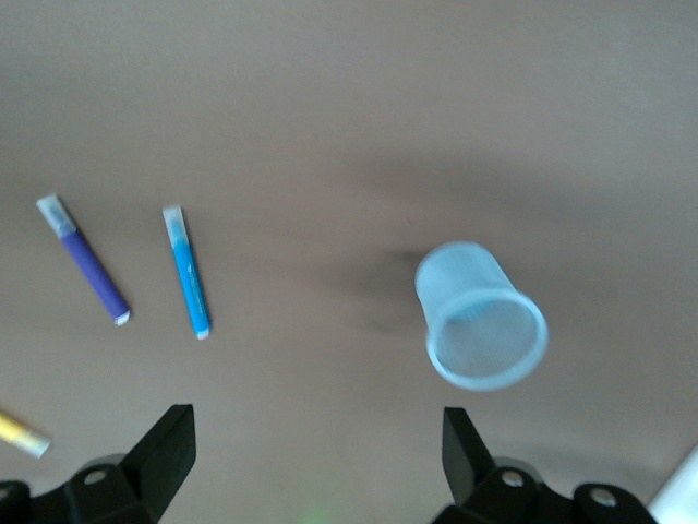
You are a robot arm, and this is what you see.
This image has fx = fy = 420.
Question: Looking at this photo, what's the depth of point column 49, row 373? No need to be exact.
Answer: 455 mm

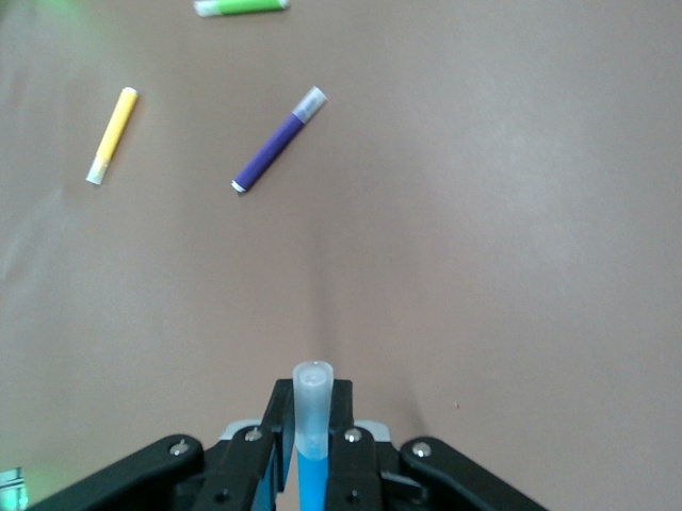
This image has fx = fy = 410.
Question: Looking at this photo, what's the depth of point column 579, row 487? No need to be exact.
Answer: 271 mm

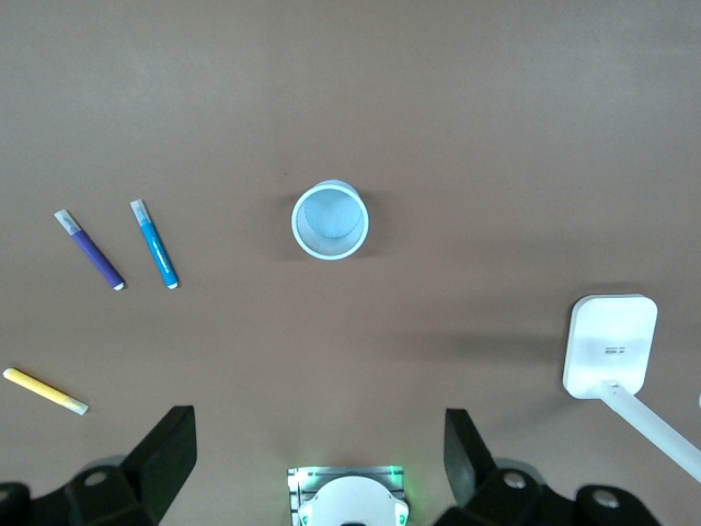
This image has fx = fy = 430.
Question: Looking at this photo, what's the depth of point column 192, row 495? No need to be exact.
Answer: 733 mm

